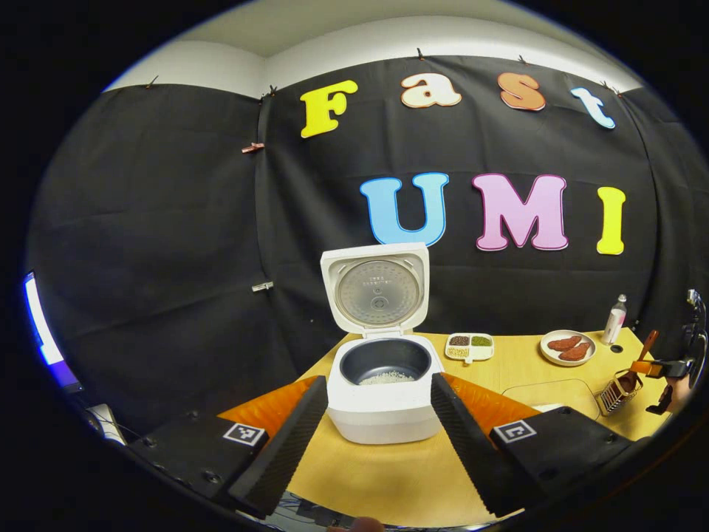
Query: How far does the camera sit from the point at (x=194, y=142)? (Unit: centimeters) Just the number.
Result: 67.4
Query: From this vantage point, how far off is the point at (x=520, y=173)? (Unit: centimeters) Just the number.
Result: 59.4
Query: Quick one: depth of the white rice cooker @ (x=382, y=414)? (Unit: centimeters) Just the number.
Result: 29.2
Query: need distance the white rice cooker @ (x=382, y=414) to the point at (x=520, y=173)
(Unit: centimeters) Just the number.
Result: 85.9
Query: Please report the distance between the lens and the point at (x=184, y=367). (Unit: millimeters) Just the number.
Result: 638
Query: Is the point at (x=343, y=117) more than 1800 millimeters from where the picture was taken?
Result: No.
